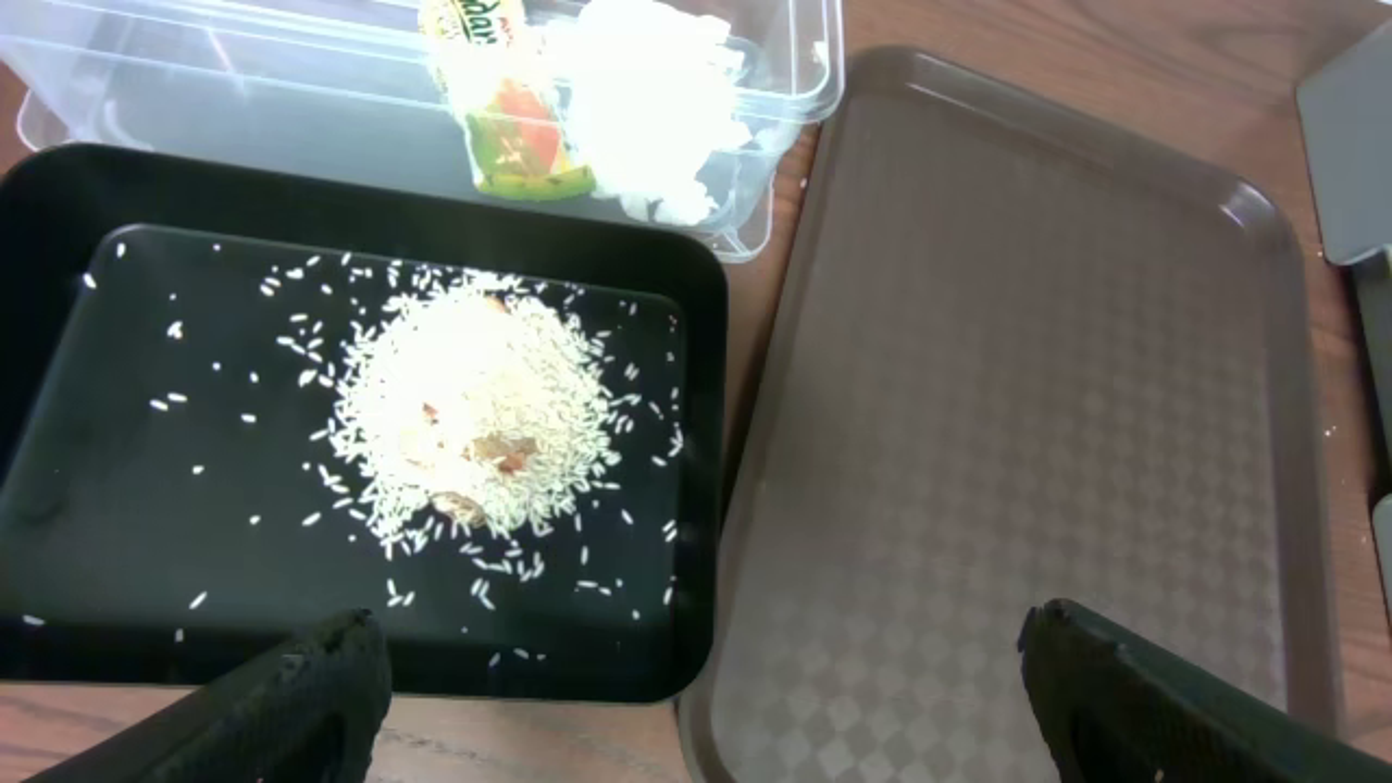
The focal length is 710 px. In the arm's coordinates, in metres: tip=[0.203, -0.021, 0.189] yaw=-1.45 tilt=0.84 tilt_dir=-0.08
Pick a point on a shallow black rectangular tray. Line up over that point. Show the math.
Shallow black rectangular tray: pixel (127, 536)
Spot straight below the gripper: (585, 654)
Offset right in the picture: about -0.171 m
Offset up in the picture: about 0.038 m
Picture right, in the arm's axes = (cos(yaw), sin(yaw)) = (cos(-1.45), sin(-1.45)) = (0.121, -0.993)
Picture up, in the arm's axes = (-sin(yaw), cos(yaw)) = (0.993, 0.121)
Move = offset right * picture right + offset up * picture up = -0.171 * (0.121, -0.993) + 0.038 * (0.993, 0.121) = (0.017, 0.174) m
Target = tip + move = (0.203, -0.021) + (0.017, 0.174) = (0.220, 0.153) m
Length of the move = sqrt(0.017^2 + 0.174^2) = 0.175 m
Already lined up (within 0.02 m)? 0.175 >= 0.02, so no
